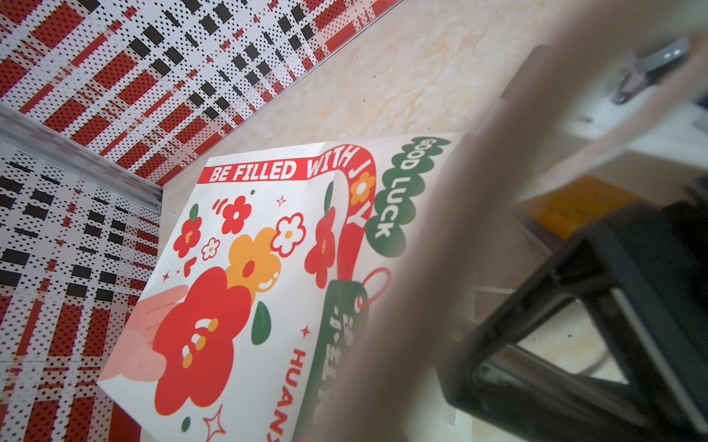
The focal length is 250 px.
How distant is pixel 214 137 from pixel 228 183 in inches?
15.39

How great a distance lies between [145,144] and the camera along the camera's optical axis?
503 mm

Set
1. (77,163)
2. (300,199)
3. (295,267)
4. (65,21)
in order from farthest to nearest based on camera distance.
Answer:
(77,163)
(65,21)
(300,199)
(295,267)

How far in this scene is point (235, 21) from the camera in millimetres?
436

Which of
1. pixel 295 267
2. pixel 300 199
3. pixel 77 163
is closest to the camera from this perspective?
pixel 295 267

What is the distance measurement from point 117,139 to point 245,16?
0.329 meters

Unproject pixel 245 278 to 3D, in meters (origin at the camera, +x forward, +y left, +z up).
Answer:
(0.178, 0.081, -0.041)

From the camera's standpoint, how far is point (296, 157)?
21.0cm

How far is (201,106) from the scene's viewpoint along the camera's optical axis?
0.503 meters

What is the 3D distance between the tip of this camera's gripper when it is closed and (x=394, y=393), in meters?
0.070

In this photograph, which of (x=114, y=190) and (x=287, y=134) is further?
(x=114, y=190)

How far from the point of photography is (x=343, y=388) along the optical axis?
7.1 cm

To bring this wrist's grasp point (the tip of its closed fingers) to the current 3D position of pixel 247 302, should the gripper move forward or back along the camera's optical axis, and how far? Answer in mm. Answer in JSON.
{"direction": "forward", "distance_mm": 75}

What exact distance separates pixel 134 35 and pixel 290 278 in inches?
19.55

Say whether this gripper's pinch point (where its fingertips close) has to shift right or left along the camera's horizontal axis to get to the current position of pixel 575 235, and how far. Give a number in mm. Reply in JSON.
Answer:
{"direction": "right", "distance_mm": 61}

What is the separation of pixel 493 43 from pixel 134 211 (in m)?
0.715

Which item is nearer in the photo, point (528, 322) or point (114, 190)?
point (528, 322)

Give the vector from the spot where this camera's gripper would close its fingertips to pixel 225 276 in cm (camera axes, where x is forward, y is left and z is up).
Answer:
(9.2, 9.9, 1.0)

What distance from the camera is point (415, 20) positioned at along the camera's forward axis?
425 mm

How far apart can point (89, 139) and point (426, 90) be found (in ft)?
1.982

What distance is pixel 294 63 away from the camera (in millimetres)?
523

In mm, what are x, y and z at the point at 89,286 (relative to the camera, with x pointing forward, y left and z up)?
(388, 423, -99)

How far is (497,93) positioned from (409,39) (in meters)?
0.197

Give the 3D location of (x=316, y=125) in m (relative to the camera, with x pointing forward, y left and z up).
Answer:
(0.412, 0.069, 0.144)

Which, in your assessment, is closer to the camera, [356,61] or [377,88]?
[377,88]

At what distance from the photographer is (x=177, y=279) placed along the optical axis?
8.27 inches

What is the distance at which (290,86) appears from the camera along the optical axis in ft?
1.735
